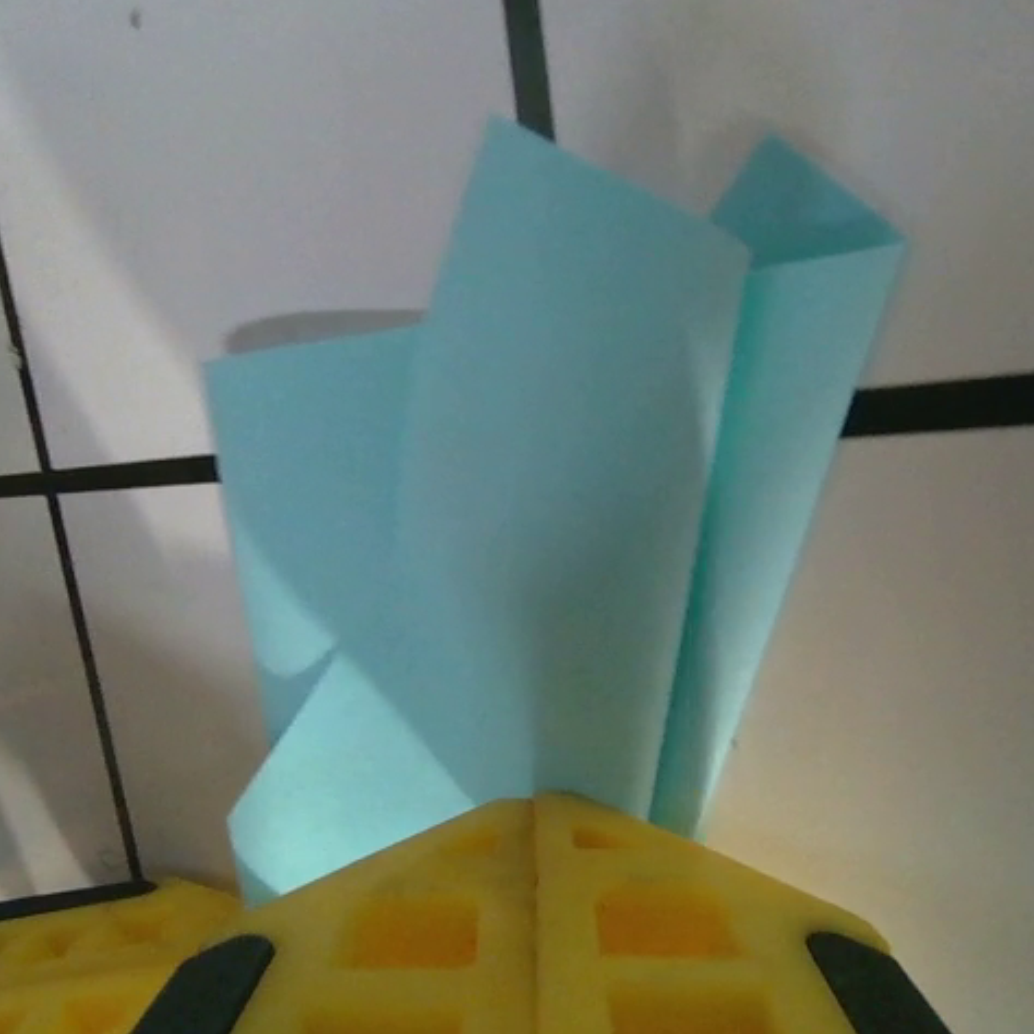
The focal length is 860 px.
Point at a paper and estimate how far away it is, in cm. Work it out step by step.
Location: (467, 491)
Edges: (543, 140), (575, 789)
Apparent size = √((575 − 543)² + (789 − 140)²) = 650 px
Actual size ≈ 6.4 cm
Depth = focal length × actual size / apparent size = 860 × 6.4 / 650 = 8.5 cm
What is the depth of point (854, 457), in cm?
7.1
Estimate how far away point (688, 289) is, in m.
0.074
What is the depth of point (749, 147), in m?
0.071
